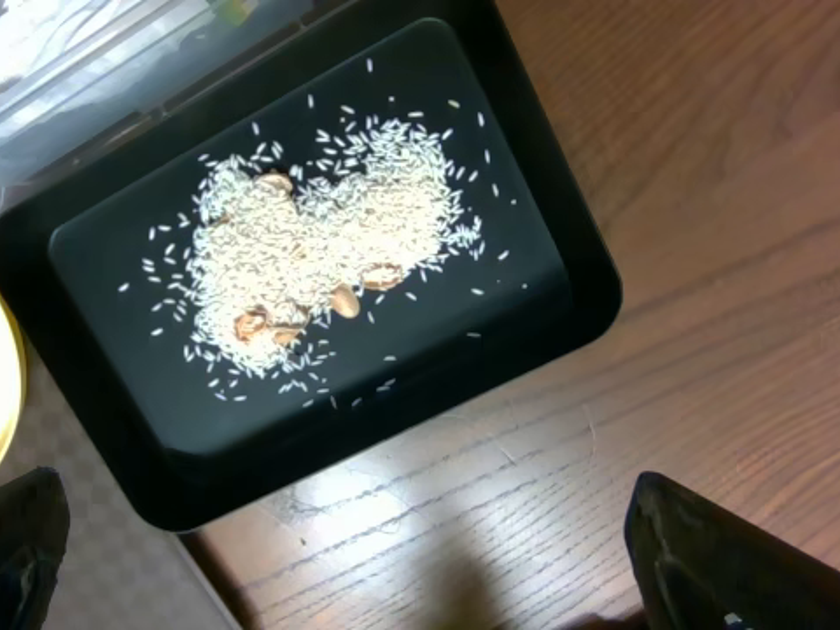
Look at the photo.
From the fingertips, how far forward (along the gripper axis) is the black tray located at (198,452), in inches? Roughly is fine. Tell me briefly. Still 8 in.
Please say if the black tray is on the left or right of the tool. Answer in a sentence. I'd say left.
